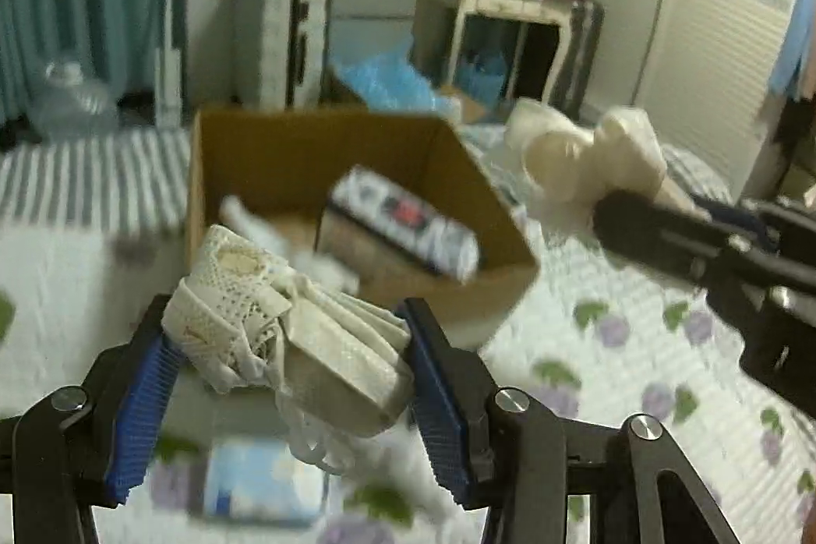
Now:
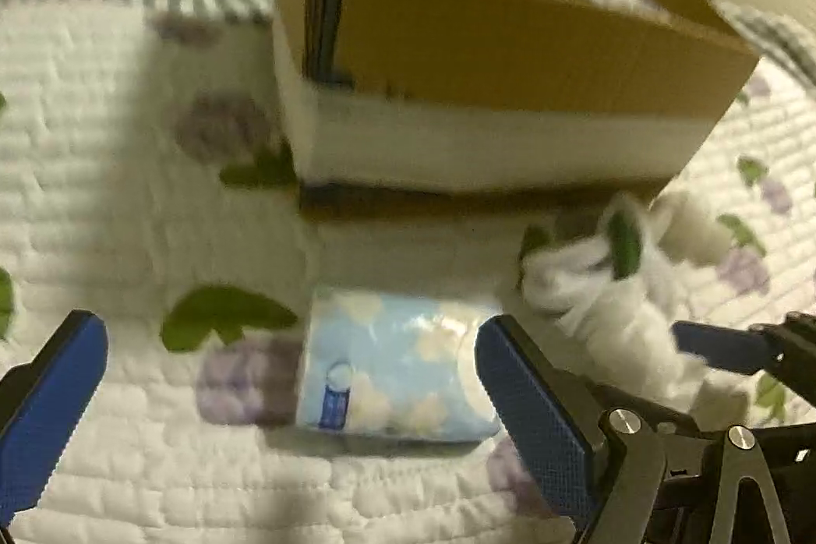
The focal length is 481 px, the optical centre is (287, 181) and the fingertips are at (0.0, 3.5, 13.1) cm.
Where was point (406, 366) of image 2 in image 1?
[264, 482]
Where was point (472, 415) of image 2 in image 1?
[302, 510]
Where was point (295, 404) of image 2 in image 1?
[203, 500]
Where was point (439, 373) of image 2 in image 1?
[283, 487]
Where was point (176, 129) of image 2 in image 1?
[130, 326]
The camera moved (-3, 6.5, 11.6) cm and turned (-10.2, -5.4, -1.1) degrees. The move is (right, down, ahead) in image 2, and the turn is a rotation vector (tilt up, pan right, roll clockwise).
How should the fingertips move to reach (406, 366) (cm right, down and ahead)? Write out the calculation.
Same point in image 1: (264, 482)
Lens distortion: too large to triangulate
Depth ≈ 13.9 cm
Right of the camera ≈ 3.7 cm
Down from the camera ≈ 5.8 cm
Offset = (right, down, depth) - fingertips = (3.7, 5.8, 13.9) - (0.0, 3.5, 13.1) = (3.7, 2.3, 0.8) cm
Would closing now pinch that exact spot? no
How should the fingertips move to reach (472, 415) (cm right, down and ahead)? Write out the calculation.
Same point in image 1: (302, 510)
Lens distortion: too large to triangulate
Depth ≈ 13.2 cm
Right of the camera ≈ 5.9 cm
Down from the camera ≈ 7.5 cm
Offset = (right, down, depth) - fingertips = (5.9, 7.5, 13.2) - (0.0, 3.5, 13.1) = (5.9, 4.0, 0.1) cm
Would closing now pinch that exact spot? no
